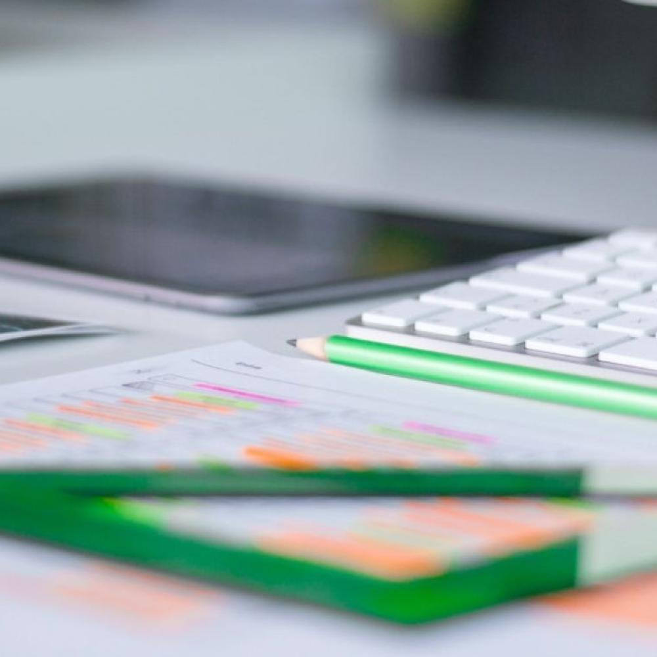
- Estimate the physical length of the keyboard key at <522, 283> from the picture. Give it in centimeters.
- 3.1 cm
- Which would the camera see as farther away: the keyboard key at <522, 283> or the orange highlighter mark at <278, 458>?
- the keyboard key
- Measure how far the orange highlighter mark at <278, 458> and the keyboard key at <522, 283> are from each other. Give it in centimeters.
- 19.2 cm
